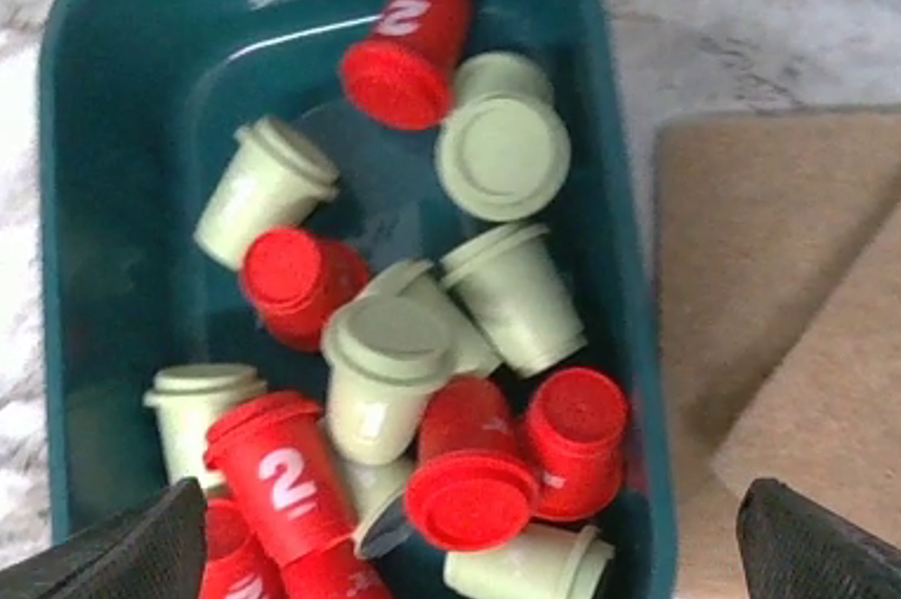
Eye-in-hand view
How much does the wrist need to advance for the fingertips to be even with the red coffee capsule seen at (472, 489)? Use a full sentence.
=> The remaining forward travel before the fingers are even with the red coffee capsule seen at (472, 489) is 2.2 inches.
